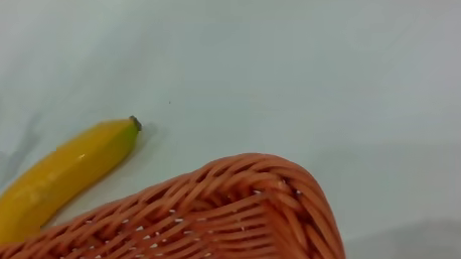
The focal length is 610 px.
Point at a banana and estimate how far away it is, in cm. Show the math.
Pixel: (86, 158)
Endpoints: (35, 164), (67, 202)
Size in pixels = √((67 − 35)² + (202 − 164)²) = 50 px
True size ≈ 3.9 cm
Depth = focal length × true size / size in pixels = 610 × 3.9 / 50 = 47.6 cm
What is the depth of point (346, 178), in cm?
37.9
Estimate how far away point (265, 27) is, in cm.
48.9
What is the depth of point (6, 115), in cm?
62.2
